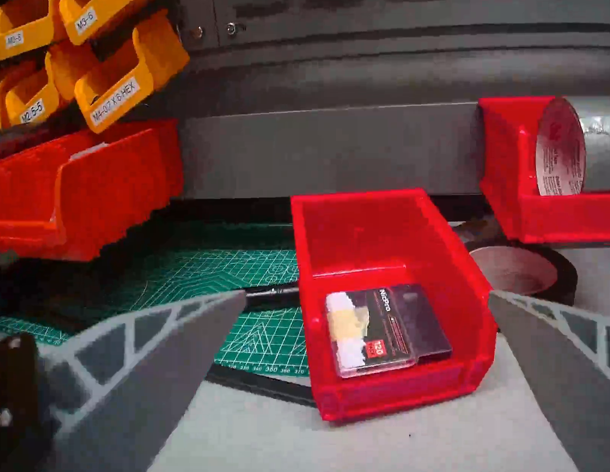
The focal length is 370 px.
[INFO] the red bin @ (385,239) range from camera: 0.30 m.
[INFO] pixel (93,175) depth value: 0.26 m.
[INFO] camera range to pixel (213,434): 0.23 m.
[INFO] Distance (the red bin @ (385,239), pixel (408,178)): 0.06 m.
